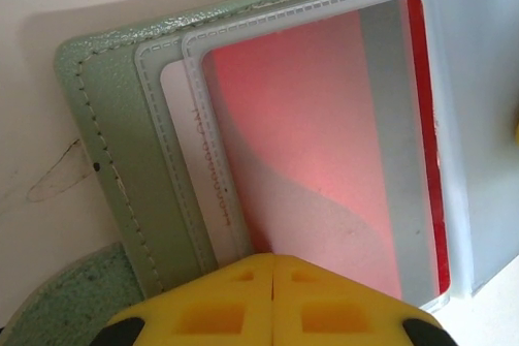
In the end effector frame, the vertical misalignment between the approach axis and the holder near x=115, y=123 is 3.9 centimeters up.
For the arm to point straight at the red credit card near x=321, y=154, its up/down shift in the gripper's own frame is 2.4 centimeters up.
Along where the gripper points, the separation between its tips and the red credit card near x=321, y=154 is 1.3 centimeters.
With the gripper as reference, the red credit card near x=321, y=154 sits to the right.
Seen from the wrist camera, the holder near x=115, y=123 is offset from the fingertips by 3.0 centimeters left.
